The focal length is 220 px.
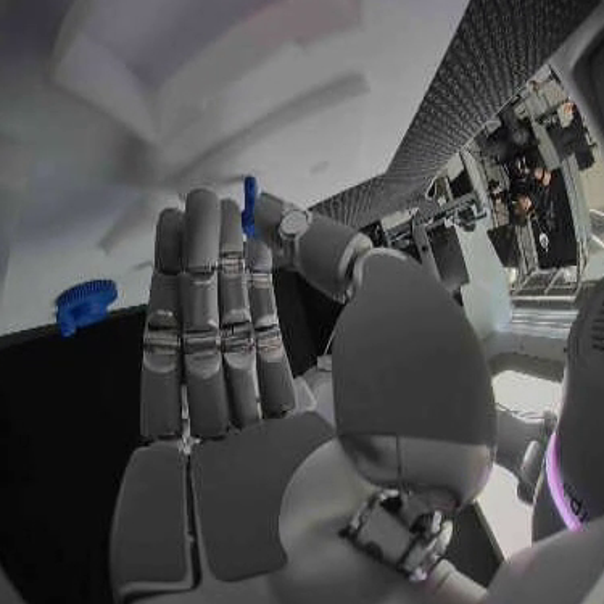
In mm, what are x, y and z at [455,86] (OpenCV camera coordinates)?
(114, -126, 103)

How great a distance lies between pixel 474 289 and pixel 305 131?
3513mm

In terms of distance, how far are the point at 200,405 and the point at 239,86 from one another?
10.3cm

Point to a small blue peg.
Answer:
(250, 203)

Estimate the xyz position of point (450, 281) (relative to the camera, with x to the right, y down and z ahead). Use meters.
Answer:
(0.902, -0.094, 1.134)

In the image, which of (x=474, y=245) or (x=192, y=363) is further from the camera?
(x=474, y=245)

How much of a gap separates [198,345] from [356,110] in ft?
0.436

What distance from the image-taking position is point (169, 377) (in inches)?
3.01

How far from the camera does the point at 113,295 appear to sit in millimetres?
163

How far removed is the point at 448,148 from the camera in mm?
228

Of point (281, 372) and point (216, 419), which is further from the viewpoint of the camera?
point (281, 372)

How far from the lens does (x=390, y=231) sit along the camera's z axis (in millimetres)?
1158

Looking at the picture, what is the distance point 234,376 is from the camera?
0.091 m

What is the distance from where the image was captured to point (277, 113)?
0.294ft

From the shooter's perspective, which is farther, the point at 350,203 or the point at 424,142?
the point at 350,203

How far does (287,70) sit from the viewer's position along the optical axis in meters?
0.068

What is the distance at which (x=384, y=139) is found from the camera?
0.155 meters

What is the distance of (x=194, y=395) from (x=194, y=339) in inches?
0.72
